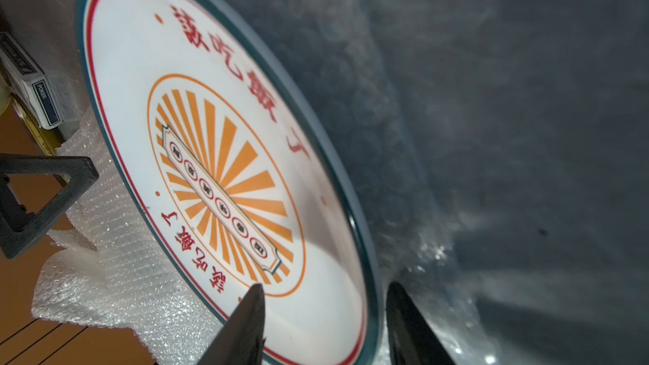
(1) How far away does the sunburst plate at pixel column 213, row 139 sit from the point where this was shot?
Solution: around 0.122 m
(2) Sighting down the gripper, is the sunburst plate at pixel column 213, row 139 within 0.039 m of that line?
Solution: no
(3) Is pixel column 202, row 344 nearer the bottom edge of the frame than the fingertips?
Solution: yes
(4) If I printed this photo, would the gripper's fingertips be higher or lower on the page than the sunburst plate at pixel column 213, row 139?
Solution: lower
